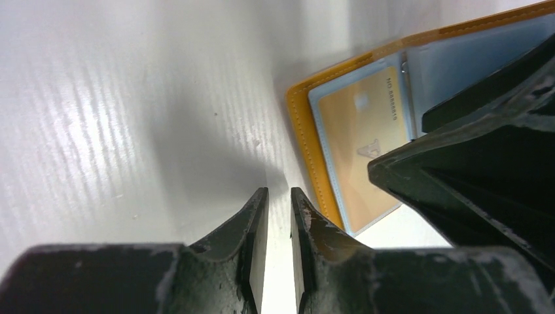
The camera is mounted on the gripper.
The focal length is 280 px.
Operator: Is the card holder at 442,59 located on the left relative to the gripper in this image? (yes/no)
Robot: no
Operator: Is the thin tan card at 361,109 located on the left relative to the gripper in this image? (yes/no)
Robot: no
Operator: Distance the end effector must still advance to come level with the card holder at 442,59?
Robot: 49 mm
